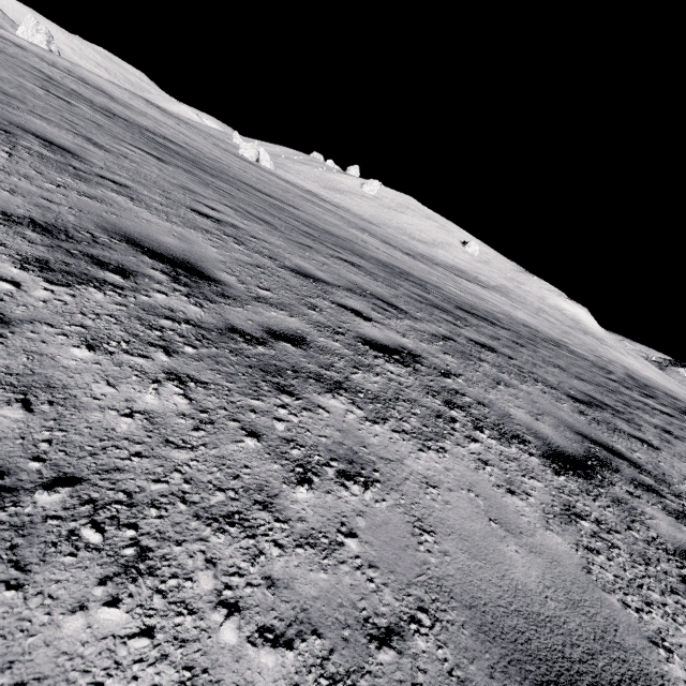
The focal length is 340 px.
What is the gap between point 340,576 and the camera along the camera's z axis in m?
1.24

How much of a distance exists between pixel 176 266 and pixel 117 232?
2.24 feet

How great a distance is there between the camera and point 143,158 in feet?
27.9

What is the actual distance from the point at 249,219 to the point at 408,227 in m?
59.3

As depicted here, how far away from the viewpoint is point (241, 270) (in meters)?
4.02

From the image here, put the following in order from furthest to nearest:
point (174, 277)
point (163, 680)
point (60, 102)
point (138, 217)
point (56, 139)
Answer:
point (60, 102) > point (56, 139) > point (138, 217) > point (174, 277) > point (163, 680)

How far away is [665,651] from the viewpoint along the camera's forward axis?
5.54 feet

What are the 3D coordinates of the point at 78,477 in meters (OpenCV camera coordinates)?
(-0.86, 0.44, 1.12)

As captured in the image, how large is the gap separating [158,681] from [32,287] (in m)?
2.00

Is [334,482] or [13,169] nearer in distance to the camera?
[334,482]

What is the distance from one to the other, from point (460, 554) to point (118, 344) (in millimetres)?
2003

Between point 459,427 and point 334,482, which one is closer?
point 334,482

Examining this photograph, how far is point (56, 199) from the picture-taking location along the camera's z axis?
3.22m

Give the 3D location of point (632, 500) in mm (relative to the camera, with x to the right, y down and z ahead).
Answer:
(2808, 1521, 3322)

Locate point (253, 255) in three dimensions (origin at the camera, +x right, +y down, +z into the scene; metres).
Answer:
(-1.29, -1.26, 4.94)

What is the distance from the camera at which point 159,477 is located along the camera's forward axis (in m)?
1.25

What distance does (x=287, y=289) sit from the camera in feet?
13.8

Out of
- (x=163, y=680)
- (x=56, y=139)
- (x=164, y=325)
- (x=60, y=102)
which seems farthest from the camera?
(x=60, y=102)

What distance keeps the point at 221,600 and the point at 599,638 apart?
1730 millimetres

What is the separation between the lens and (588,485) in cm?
314

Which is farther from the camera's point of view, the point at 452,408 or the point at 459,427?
the point at 452,408

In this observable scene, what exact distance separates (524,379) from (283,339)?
16.3 ft

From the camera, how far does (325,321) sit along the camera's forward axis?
12.5 ft
